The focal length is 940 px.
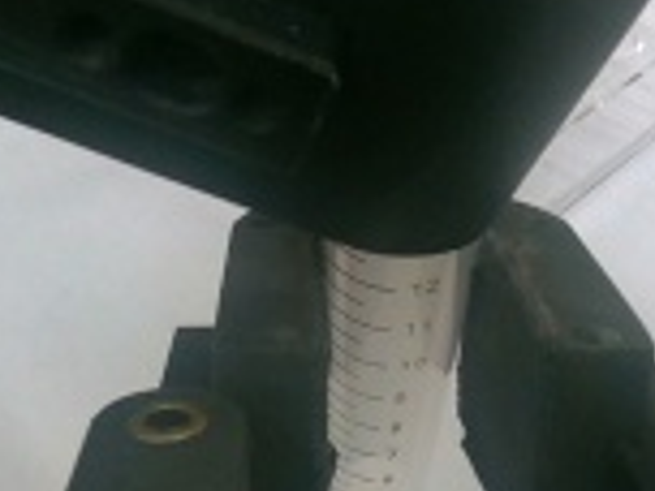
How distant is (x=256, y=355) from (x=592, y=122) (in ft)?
0.759

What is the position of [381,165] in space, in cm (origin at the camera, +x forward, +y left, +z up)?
(6.2, -0.3, 0.5)

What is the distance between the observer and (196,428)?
7.1cm

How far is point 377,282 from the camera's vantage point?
0.285 ft

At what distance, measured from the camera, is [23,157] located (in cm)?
28.2

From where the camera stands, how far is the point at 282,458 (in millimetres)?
76

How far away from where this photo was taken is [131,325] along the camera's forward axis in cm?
23.1

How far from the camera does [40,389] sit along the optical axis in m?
0.216

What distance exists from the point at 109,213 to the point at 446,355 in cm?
18.3

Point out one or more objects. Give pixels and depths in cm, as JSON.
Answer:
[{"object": "tube", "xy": [389, 419], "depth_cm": 10.0}]

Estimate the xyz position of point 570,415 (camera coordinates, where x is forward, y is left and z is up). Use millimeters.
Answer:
(76, -20, -14)

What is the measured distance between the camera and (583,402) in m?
0.076

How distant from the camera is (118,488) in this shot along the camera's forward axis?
0.063m
